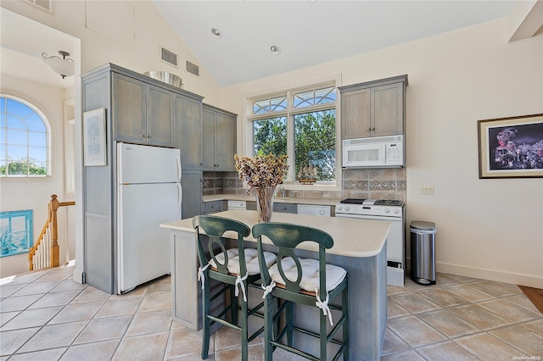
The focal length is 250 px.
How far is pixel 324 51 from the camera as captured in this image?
3910mm

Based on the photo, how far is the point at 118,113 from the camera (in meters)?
2.75

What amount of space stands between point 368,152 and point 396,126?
1.55 ft

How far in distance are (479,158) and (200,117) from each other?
3.85m

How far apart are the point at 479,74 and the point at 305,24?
2.35 metres

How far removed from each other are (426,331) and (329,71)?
3648 mm

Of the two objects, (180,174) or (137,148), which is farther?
(180,174)

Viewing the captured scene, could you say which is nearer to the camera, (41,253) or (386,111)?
(386,111)

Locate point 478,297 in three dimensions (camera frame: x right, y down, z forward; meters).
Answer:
(2.16, 1.23, 2.59)

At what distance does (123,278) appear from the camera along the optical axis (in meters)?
2.72

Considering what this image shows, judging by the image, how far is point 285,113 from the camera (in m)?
4.60

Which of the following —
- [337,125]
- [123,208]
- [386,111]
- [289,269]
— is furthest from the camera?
[337,125]

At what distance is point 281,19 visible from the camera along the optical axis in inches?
142

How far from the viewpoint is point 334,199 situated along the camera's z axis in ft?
12.9

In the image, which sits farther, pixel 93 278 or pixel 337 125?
pixel 337 125

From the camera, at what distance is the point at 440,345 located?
6.15 feet

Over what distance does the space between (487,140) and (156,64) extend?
4.77 m

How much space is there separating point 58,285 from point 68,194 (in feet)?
10.9

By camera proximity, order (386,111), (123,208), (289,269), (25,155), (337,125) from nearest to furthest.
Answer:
(289,269), (123,208), (386,111), (337,125), (25,155)

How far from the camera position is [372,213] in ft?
10.2

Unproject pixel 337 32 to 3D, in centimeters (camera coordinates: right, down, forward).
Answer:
(95, -214, 360)

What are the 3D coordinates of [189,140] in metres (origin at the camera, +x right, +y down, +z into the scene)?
(-1.23, -0.60, 3.72)

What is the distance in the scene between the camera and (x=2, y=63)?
4.25 metres
